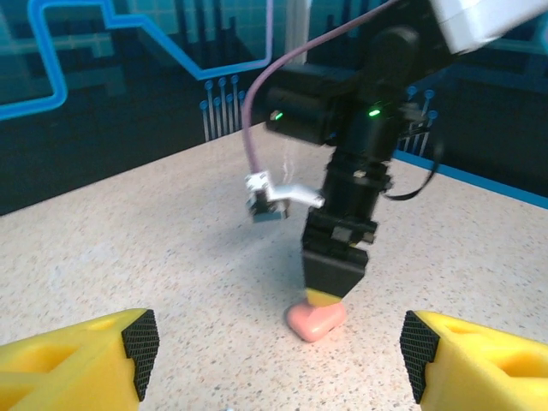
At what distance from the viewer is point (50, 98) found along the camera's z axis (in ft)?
1.662

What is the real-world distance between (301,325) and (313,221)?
0.117 meters

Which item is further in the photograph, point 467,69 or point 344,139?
point 467,69

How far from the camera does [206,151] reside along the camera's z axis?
2.371ft

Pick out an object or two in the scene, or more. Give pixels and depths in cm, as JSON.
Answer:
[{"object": "pink case", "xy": [317, 319], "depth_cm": 34.2}]

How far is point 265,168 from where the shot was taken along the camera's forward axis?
26.30 inches

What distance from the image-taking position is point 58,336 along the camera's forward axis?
0.069 meters

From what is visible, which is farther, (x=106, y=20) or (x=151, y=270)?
(x=106, y=20)

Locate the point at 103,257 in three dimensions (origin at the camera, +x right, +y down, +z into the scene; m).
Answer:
(-0.228, 0.070, 0.442)

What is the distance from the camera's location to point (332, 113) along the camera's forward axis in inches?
11.97

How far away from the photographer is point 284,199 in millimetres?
325

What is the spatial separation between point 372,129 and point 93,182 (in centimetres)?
52.3

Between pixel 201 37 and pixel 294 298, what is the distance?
21.40 inches

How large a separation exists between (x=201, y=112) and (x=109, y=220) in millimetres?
326

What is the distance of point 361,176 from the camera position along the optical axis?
300 millimetres

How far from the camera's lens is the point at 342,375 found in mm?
316

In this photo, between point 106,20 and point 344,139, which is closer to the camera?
point 344,139

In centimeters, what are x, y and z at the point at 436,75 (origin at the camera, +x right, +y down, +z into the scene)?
(32.4, -25.8, 66.1)
